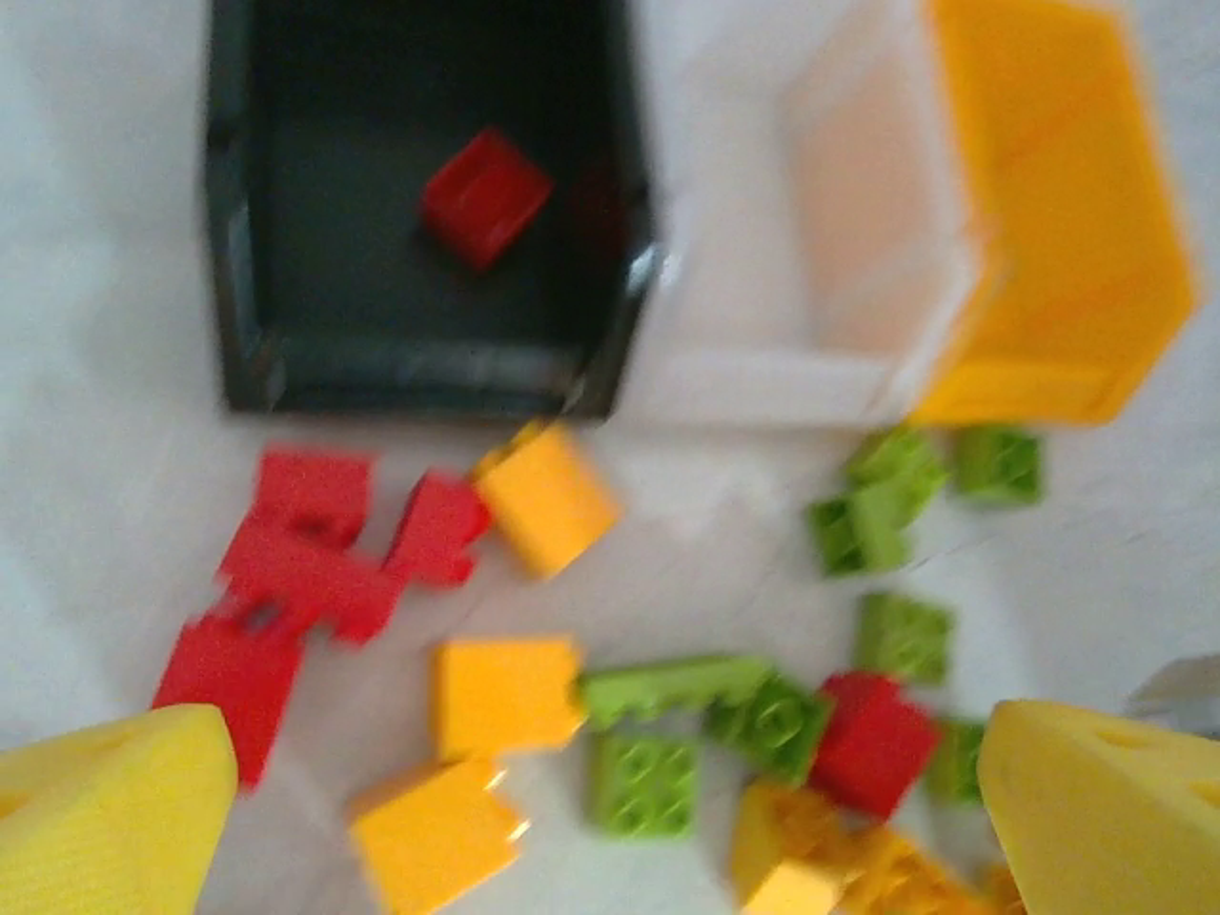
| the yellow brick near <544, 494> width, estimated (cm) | 3.4 |
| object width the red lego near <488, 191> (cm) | 4.1 |
